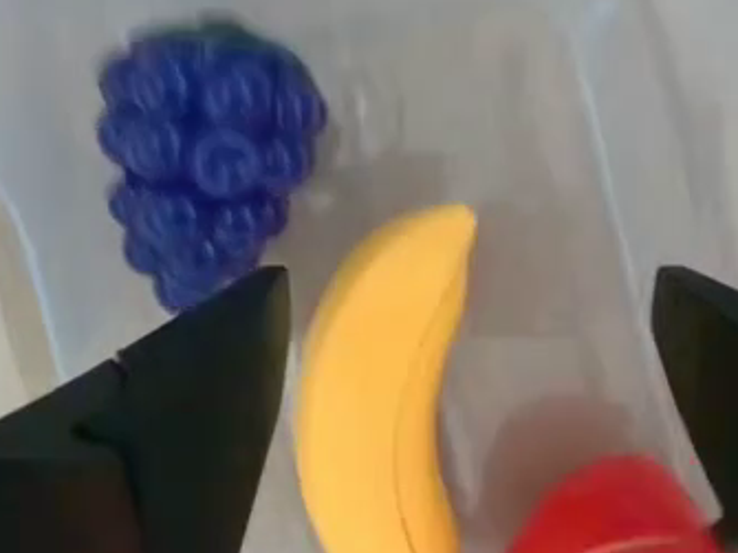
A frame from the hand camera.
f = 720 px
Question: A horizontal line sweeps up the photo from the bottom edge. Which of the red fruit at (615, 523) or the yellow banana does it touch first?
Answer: the red fruit

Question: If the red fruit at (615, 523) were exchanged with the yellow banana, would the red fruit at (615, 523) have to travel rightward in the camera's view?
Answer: no

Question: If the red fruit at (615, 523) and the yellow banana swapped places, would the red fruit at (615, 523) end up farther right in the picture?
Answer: no

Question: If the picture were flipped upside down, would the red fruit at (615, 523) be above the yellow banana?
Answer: yes

